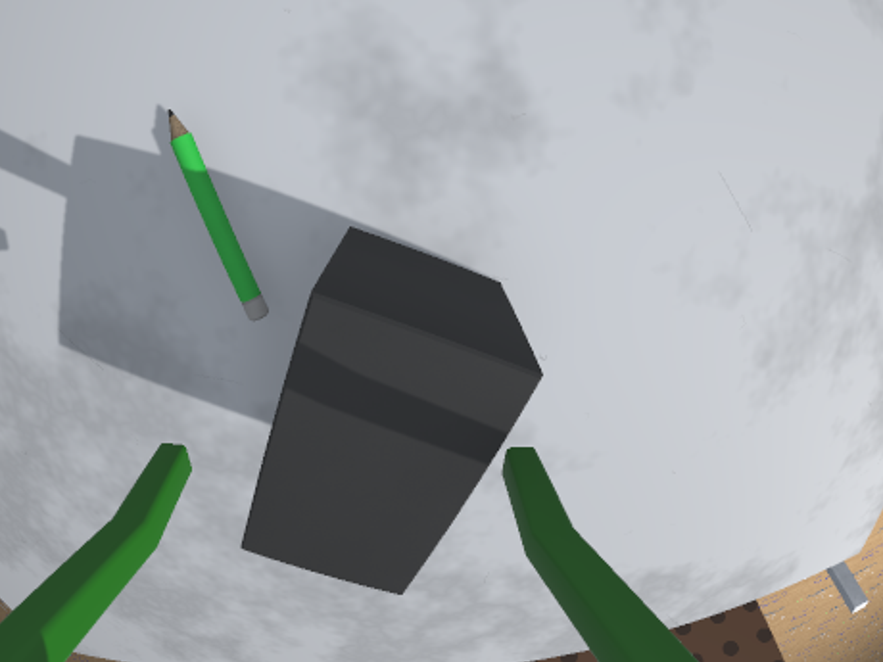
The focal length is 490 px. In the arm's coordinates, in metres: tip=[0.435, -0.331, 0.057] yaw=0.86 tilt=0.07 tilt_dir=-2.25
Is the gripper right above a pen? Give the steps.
Pen: at (215, 219)
Where the gripper would land: (345, 450)
Error right in the picture ≈ -0.054 m
Error up in the picture ≈ 0.049 m
Picture right, in the arm's axes = (cos(yaw), sin(yaw)) = (cos(0.86), sin(0.86)) = (0.652, 0.758)
Picture up, in the arm's axes = (-sin(yaw), cos(yaw)) = (-0.758, 0.652)
Move = error right * picture right + error up * picture up = -0.054 * (0.652, 0.758) + 0.049 * (-0.758, 0.652) = (-0.072, -0.009) m
Goal = tip + move = (0.435, -0.331) + (-0.072, -0.009) = (0.363, -0.340) m
Distance to move = sqrt((-0.072)^2 + (-0.009)^2) = 0.073 m
Lined up (within 0.02 m)? 0.073 >= 0.02, so no
